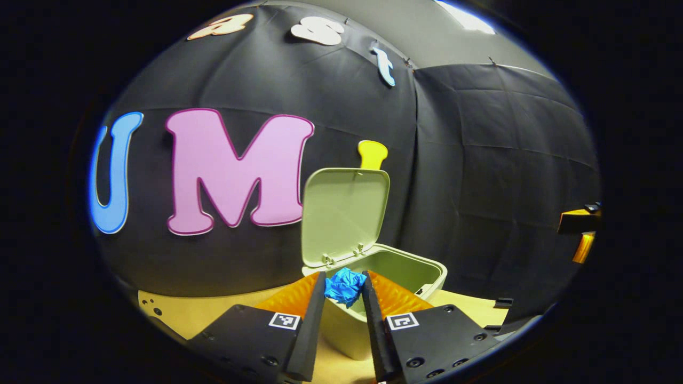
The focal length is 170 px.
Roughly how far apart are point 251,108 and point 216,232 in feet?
1.08

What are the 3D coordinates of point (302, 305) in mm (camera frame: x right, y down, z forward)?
(-23, 72, 78)

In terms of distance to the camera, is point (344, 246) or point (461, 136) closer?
point (344, 246)

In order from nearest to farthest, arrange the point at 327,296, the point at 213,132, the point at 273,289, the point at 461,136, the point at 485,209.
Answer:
the point at 327,296, the point at 213,132, the point at 273,289, the point at 485,209, the point at 461,136

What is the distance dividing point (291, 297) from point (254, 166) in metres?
0.33

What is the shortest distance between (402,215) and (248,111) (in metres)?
0.86

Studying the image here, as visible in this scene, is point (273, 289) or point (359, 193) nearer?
point (359, 193)

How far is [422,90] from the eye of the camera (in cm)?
81.9

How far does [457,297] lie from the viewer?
381 millimetres

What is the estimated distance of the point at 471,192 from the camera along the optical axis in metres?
0.69

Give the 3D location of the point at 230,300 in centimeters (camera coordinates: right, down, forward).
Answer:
(-35.2, 37.0, 35.2)

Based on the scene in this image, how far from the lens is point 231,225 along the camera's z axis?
1.075 ft

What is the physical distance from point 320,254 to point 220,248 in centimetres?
25.6

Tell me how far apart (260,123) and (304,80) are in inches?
8.03

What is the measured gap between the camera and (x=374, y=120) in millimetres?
590

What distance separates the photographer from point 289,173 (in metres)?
0.40

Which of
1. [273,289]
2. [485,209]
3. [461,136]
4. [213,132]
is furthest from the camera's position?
[461,136]

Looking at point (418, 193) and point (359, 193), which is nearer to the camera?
point (359, 193)

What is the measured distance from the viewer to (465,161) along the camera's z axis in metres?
0.72

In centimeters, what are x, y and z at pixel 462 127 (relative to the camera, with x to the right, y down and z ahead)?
(67.9, -44.6, 71.8)

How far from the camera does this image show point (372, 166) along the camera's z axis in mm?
622

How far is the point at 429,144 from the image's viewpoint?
0.83 m
